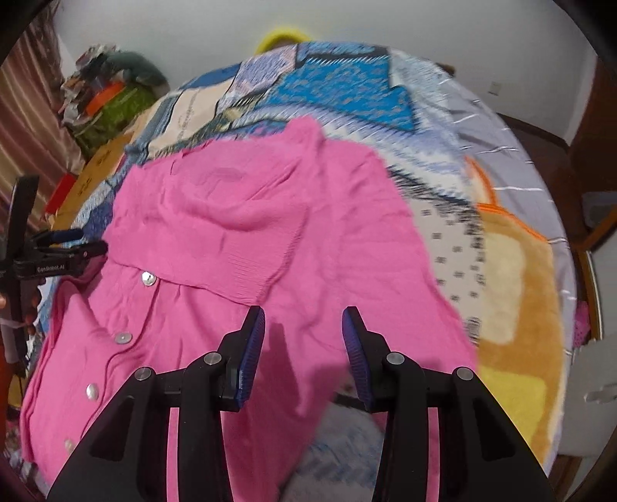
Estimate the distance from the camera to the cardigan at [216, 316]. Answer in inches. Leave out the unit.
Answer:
6.2
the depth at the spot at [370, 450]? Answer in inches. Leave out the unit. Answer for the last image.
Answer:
4.2
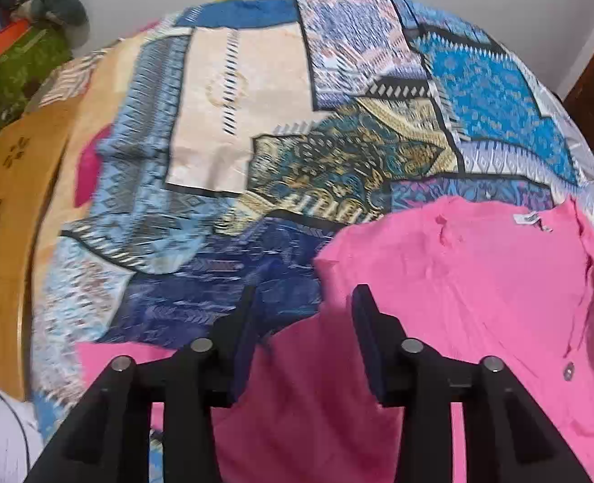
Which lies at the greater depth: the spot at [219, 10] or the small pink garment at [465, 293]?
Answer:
spot at [219, 10]
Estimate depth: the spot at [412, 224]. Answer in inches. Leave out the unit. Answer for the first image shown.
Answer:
7.7
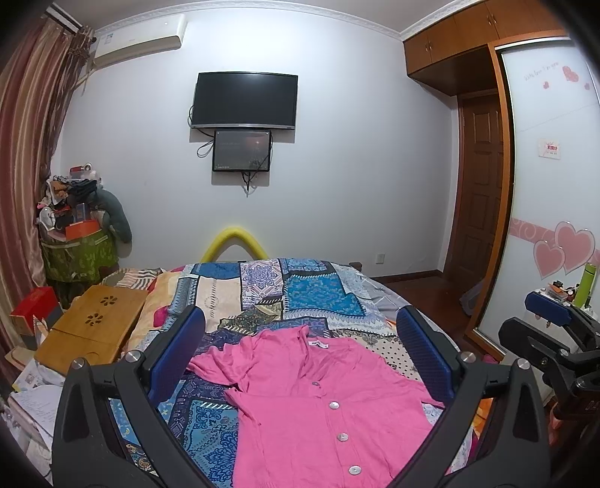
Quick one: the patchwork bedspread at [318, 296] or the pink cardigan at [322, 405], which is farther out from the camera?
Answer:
patchwork bedspread
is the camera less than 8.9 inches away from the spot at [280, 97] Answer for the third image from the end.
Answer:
no
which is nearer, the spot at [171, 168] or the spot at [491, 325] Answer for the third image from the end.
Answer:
spot at [491, 325]
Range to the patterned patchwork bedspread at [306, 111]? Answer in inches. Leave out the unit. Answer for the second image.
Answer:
11.8
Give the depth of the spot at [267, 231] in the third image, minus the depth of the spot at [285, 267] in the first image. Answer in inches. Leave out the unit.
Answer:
61.0
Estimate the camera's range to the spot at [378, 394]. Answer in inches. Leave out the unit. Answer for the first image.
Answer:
2.5
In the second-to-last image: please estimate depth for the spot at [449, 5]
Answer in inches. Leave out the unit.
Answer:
32.3
